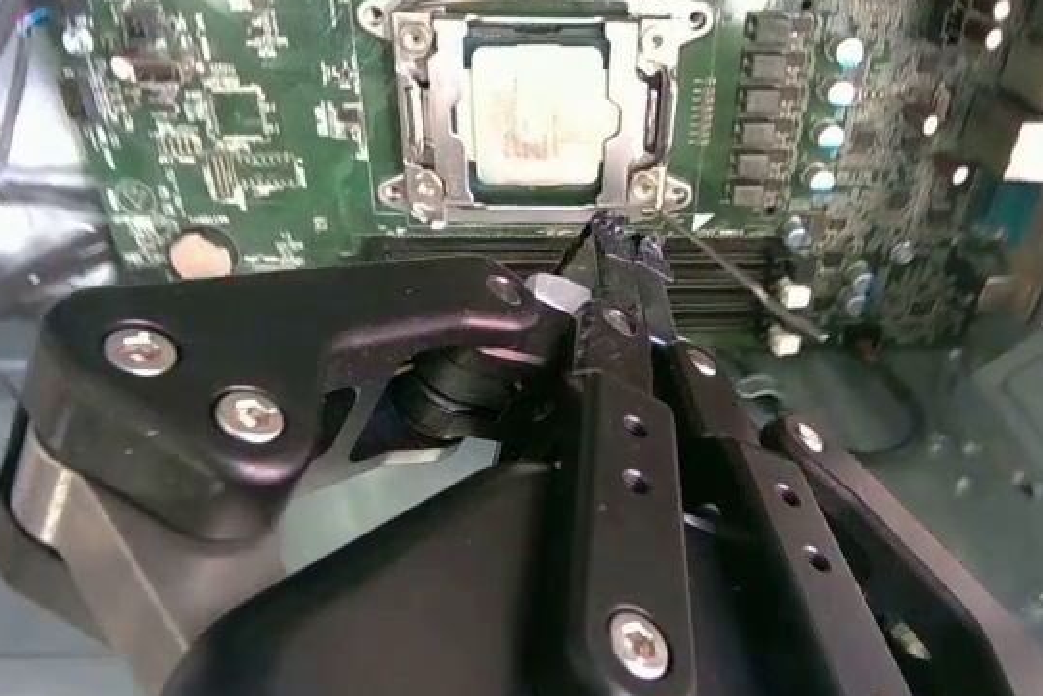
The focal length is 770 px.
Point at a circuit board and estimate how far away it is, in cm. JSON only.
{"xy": [800, 22], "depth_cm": 22.3}
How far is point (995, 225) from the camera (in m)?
0.256
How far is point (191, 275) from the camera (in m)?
0.259
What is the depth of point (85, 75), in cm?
22.7
